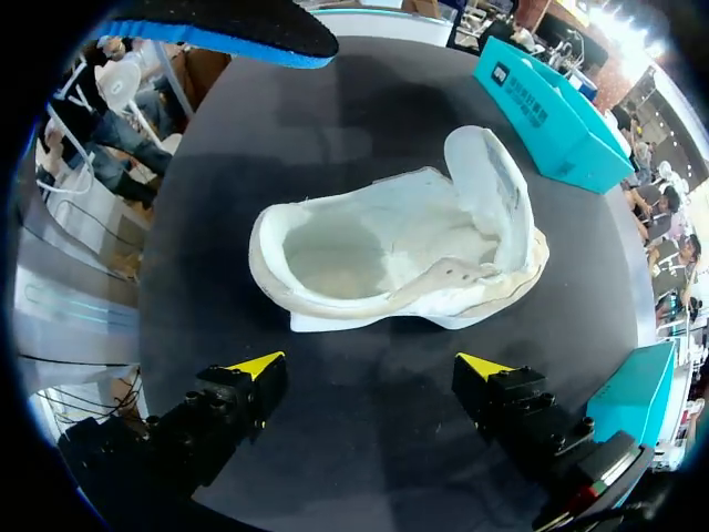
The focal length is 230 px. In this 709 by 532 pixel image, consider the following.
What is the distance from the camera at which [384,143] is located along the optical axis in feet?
0.934

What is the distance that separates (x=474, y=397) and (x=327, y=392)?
154 millimetres

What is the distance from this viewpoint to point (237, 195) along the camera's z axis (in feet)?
0.790

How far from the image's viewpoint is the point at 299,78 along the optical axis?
1.062 feet

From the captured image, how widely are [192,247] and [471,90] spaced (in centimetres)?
60.6

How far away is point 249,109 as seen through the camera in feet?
0.942

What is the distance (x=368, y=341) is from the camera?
215 millimetres

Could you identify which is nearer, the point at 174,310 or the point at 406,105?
the point at 174,310

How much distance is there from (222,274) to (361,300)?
17.2 centimetres

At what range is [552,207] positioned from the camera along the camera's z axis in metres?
0.298

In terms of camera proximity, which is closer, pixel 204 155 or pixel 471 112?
pixel 204 155

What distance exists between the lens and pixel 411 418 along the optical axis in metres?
0.198

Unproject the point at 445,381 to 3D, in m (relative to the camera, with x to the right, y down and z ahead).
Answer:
(0.077, 0.111, 0.211)

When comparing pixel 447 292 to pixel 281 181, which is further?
pixel 281 181

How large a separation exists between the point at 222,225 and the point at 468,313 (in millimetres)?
279

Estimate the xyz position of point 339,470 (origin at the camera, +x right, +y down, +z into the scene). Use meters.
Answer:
(-0.032, 0.202, 0.173)

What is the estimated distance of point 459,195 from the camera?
14.2 centimetres
